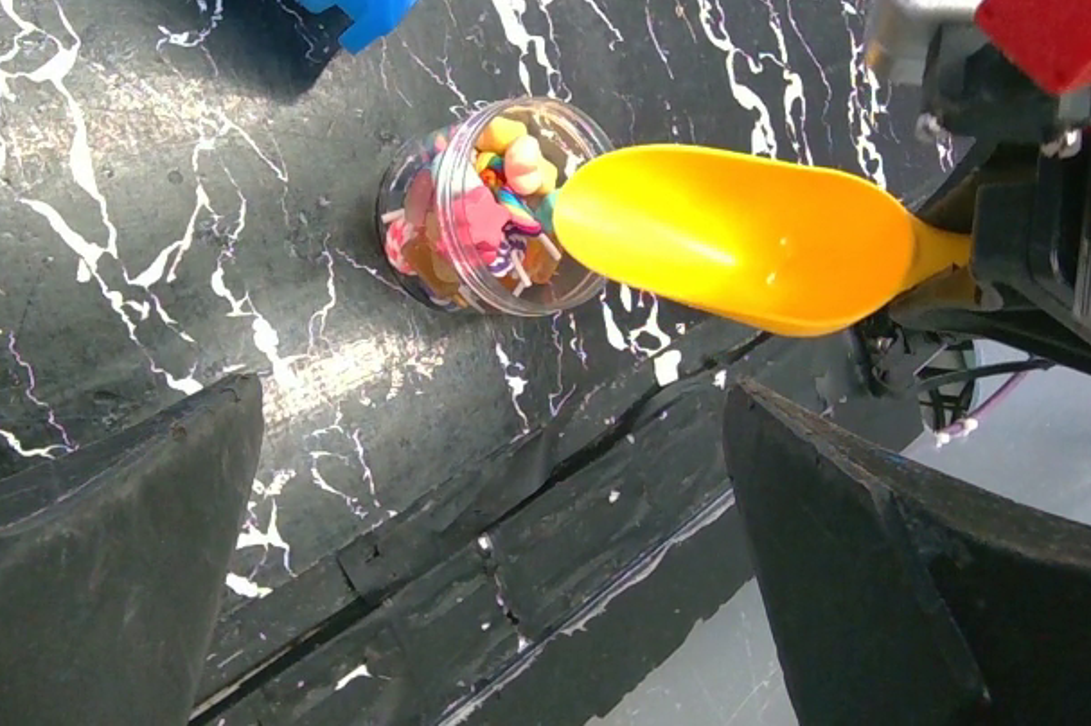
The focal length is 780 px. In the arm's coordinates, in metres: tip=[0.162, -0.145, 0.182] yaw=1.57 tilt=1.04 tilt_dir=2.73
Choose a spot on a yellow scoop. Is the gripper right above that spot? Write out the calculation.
Yellow scoop: at (771, 241)
Where the gripper would land: (237, 363)
Gap right in the picture ≈ 0.160 m
Gap up in the picture ≈ 0.045 m
Picture right, in the arm's axes = (cos(yaw), sin(yaw)) = (cos(1.57), sin(1.57)) = (0.001, 1.000)
Picture up, in the arm's axes = (-sin(yaw), cos(yaw)) = (-1.000, 0.001)
Move = gap right * picture right + gap up * picture up = 0.160 * (0.001, 1.000) + 0.045 * (-1.000, 0.001) = (-0.045, 0.160) m
New position = tip + move = (0.162, -0.145) + (-0.045, 0.160) = (0.117, 0.015) m
Length of the move = sqrt((-0.045)^2 + 0.160^2) = 0.166 m
Lined up (within 0.02 m)? 0.166 >= 0.02, so no
